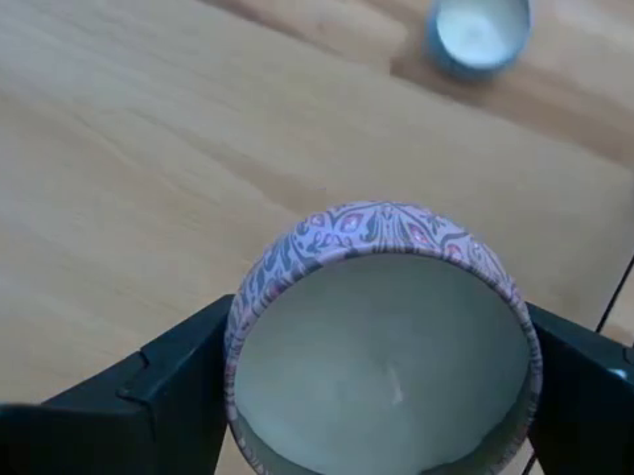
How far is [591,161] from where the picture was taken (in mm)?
157

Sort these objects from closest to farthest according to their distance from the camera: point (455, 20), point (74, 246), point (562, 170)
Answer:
point (562, 170), point (74, 246), point (455, 20)

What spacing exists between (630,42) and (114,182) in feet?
1.111

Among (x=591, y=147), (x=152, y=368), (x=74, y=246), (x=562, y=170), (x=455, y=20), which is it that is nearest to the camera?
(x=152, y=368)

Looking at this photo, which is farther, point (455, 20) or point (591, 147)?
point (591, 147)

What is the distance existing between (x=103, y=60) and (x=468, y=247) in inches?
6.69

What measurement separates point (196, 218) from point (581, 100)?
0.278 m

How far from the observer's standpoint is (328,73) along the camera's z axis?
0.544ft

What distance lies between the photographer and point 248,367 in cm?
7.9

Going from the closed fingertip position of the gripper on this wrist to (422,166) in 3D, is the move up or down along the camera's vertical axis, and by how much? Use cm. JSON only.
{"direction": "up", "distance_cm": 4.6}

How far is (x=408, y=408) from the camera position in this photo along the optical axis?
8.4 cm

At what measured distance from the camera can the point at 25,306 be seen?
0.190 m

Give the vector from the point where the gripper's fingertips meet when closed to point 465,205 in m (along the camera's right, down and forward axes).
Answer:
(0.043, -0.031, 0.056)

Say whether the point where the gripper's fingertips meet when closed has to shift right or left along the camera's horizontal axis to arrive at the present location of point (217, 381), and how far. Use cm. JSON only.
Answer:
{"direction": "left", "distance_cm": 3.5}

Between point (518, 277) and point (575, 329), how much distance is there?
0.289 ft

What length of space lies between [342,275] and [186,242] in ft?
0.386

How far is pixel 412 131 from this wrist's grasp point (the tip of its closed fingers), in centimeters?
8.4

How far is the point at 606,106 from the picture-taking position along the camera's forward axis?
11.44 inches

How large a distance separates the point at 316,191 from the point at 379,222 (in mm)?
100

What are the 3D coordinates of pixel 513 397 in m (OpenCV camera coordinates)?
(0.038, 0.031, 0.080)

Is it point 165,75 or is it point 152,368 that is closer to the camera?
point 152,368

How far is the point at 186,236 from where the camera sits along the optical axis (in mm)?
179

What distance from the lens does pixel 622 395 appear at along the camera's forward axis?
0.201 feet

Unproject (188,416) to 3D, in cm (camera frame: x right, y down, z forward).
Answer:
(-2.2, 3.0, 7.2)

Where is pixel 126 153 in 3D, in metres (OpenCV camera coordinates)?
(-0.078, -0.034, 0.178)

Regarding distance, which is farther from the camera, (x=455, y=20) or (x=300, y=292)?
(x=455, y=20)

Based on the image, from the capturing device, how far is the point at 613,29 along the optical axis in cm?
28.5
